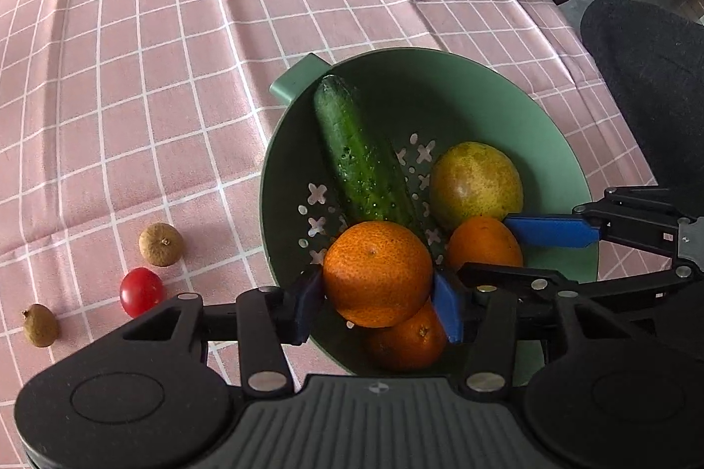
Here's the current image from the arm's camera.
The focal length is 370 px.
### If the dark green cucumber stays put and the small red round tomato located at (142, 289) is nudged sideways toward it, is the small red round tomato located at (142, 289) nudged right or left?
right

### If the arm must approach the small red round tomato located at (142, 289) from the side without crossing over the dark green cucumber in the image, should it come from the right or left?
left

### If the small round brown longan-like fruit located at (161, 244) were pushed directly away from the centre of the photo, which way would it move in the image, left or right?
left

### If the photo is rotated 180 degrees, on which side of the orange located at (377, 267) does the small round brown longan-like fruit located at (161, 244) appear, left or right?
right

